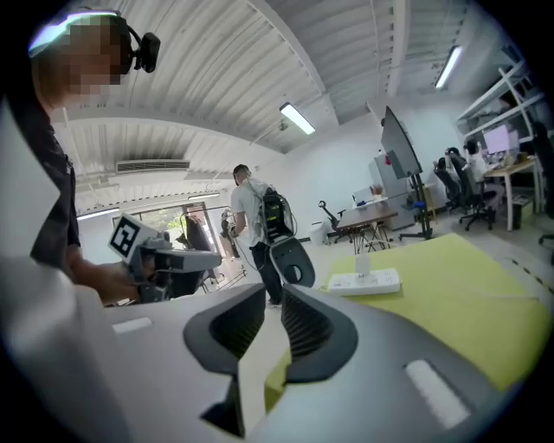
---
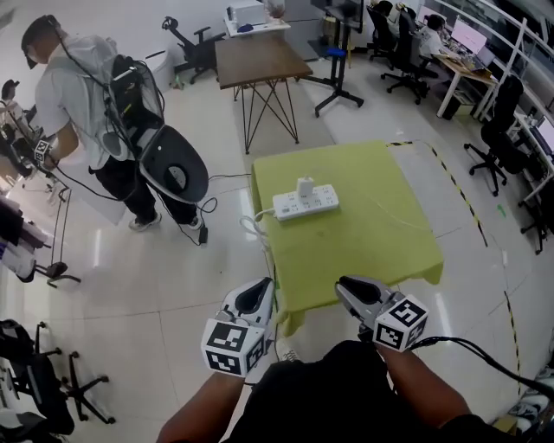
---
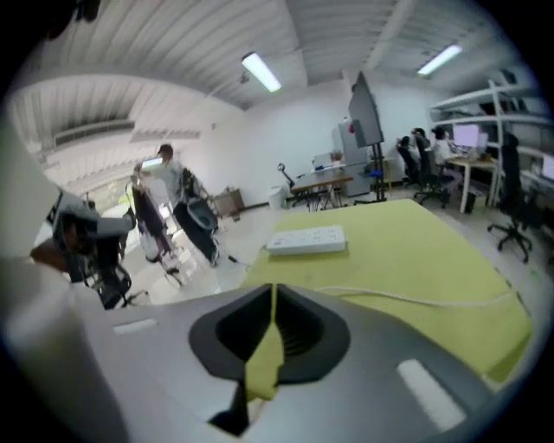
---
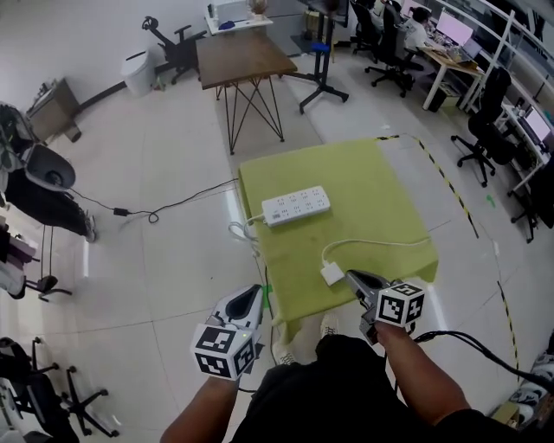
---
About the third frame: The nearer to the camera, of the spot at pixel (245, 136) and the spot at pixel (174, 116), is the spot at pixel (174, 116).
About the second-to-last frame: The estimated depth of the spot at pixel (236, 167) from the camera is 3.63 metres.
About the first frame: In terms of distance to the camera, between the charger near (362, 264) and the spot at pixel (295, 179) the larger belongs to the spot at pixel (295, 179).
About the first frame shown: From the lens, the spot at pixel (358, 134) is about 2.49 metres away.
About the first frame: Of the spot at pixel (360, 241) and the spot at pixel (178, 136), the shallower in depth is the spot at pixel (178, 136).
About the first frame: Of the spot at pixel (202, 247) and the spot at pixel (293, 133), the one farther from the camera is the spot at pixel (293, 133).
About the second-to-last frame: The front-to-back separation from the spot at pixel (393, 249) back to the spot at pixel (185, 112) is 1.84 metres.
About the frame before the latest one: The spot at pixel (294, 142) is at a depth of 2.89 metres.
